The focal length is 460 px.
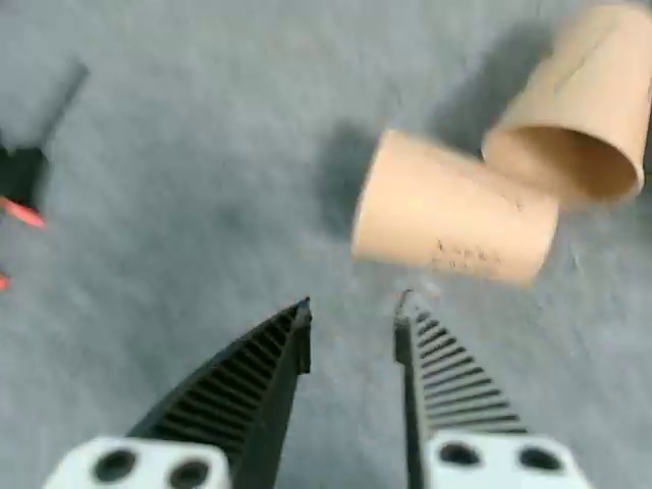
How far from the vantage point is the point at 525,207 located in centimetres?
20.9

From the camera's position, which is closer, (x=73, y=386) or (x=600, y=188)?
(x=600, y=188)

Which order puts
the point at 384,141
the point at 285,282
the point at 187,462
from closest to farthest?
the point at 187,462, the point at 384,141, the point at 285,282

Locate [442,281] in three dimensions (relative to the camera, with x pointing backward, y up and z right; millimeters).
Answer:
(-259, -21, 66)

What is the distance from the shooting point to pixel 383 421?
0.250m

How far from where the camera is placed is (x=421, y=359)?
0.330 feet

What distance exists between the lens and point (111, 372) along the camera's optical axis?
0.946ft

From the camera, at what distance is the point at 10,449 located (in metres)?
0.292

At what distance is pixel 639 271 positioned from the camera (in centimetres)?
24.1

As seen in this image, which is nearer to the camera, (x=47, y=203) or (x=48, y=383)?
(x=48, y=383)

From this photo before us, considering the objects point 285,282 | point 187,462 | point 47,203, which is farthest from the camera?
point 47,203

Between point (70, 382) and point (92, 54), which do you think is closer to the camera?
point (70, 382)

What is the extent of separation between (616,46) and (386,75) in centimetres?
12.9

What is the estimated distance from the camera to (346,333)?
0.263 meters

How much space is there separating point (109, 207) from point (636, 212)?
32.2 centimetres

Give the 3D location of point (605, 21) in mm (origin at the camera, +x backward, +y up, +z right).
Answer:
(-228, 111, 139)

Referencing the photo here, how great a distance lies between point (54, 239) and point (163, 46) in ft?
0.526

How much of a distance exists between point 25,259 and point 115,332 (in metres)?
0.092

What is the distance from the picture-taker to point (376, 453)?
0.248 m

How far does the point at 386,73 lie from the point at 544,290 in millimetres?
165

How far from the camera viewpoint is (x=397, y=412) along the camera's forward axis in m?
0.250

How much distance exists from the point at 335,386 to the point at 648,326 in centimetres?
16.6

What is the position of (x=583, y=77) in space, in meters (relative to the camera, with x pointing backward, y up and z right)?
(-0.213, 0.077, 0.119)
